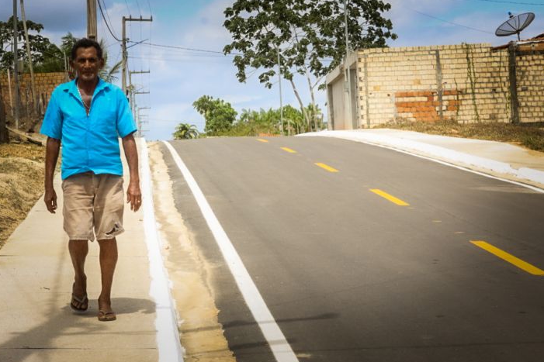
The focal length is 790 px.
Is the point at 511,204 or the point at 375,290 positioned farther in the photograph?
the point at 511,204

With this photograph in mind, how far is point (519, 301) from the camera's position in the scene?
23.2ft

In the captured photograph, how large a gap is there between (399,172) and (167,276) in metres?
9.35

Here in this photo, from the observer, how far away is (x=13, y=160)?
57.9 feet

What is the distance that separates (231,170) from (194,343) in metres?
11.6

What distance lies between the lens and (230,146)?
23.8 meters

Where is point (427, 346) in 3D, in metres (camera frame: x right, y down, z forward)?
(1.16, 1.23, 5.90)

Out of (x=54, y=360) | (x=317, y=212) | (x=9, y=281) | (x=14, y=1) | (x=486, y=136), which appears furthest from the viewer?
(x=14, y=1)

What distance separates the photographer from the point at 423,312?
682 cm

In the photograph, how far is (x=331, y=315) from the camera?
6833mm

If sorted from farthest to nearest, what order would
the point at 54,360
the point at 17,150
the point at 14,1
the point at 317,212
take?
the point at 14,1 > the point at 17,150 > the point at 317,212 > the point at 54,360

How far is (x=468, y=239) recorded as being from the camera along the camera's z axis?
9.95 metres

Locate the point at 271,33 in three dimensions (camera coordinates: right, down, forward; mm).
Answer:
(-62, -11745, 63038)

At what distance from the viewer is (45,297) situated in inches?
276

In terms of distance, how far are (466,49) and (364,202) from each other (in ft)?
91.6

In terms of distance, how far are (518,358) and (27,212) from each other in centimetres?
903

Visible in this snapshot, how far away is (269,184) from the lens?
50.6 ft

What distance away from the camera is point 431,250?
30.8 feet

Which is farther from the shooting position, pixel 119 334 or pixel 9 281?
pixel 9 281

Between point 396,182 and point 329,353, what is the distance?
9.78 metres

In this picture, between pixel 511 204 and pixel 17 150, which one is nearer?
pixel 511 204

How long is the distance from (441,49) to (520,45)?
3.81 metres

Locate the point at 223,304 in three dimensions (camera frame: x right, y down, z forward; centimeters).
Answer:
(-45, 114, 731)
